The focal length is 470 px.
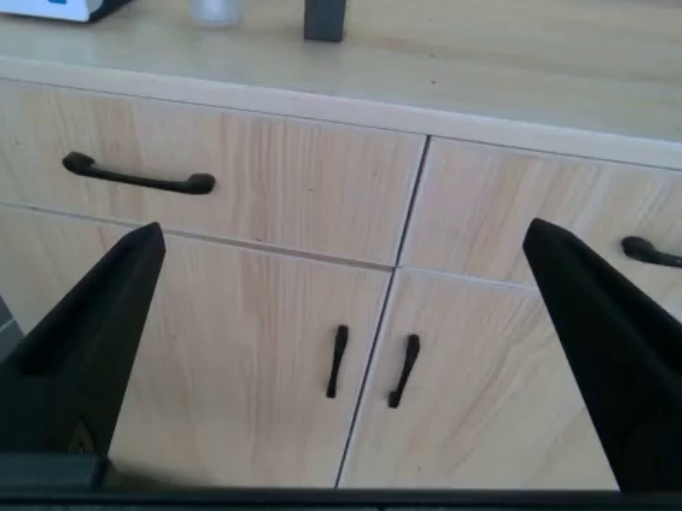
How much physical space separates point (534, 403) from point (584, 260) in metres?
0.551

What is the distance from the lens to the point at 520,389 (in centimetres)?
57.1

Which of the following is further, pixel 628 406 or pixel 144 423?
pixel 144 423

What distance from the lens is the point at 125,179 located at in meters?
0.369

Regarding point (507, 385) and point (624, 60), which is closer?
point (624, 60)

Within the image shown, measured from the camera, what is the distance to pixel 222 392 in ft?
2.237

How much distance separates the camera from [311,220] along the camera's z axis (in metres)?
0.396

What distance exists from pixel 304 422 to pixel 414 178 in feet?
1.615

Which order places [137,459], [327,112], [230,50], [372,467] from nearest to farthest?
[327,112], [230,50], [372,467], [137,459]

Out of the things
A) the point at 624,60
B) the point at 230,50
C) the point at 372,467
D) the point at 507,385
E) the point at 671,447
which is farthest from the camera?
the point at 372,467

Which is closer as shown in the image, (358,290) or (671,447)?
(671,447)

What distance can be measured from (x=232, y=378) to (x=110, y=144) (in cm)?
38.9

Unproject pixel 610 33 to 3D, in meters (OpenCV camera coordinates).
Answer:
(0.264, -0.219, 0.471)

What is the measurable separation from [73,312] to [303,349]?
482 mm

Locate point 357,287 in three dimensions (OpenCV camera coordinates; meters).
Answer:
(0.014, 0.031, 0.456)

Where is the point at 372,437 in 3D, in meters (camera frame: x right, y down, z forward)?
(0.047, 0.281, 0.716)

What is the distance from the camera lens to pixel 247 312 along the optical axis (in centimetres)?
51.3

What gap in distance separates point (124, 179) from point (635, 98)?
0.410 metres

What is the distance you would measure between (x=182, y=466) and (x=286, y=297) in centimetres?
70.7

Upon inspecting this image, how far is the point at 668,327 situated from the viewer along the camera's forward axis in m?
0.088

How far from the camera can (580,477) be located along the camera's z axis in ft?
2.427

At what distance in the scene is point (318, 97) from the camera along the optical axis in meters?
0.329

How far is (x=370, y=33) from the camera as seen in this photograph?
41.5 cm
